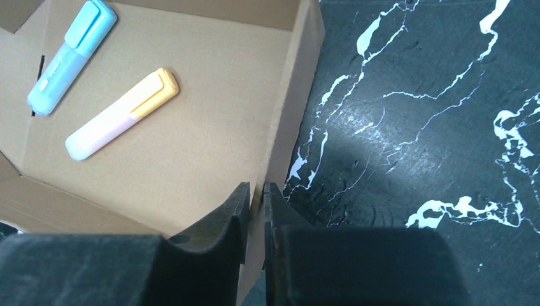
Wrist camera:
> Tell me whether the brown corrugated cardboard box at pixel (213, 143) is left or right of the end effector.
Left.
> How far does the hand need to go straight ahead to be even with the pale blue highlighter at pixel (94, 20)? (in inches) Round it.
Roughly 6 in.
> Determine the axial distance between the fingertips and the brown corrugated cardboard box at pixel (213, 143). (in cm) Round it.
Roughly 6 cm.
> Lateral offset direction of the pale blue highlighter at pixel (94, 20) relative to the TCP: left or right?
Left.
